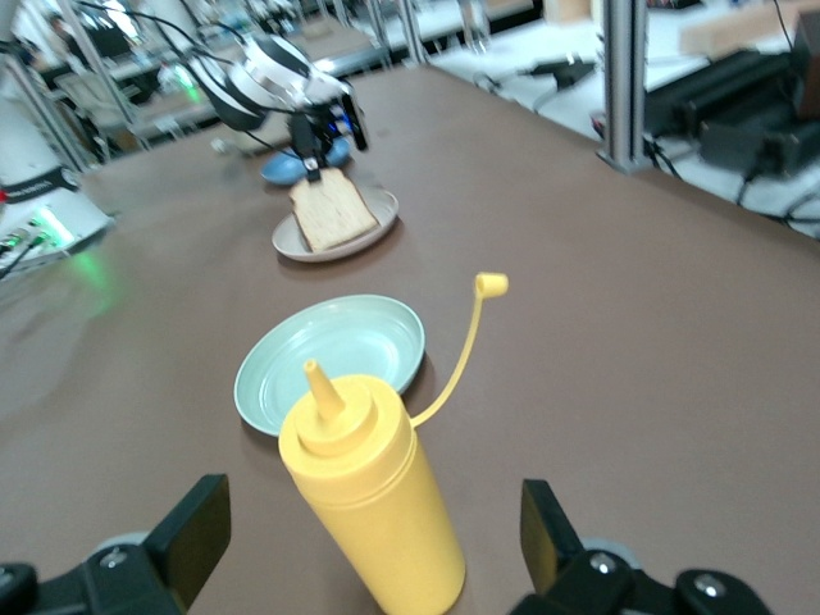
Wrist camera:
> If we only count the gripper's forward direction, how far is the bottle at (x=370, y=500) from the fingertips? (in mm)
54
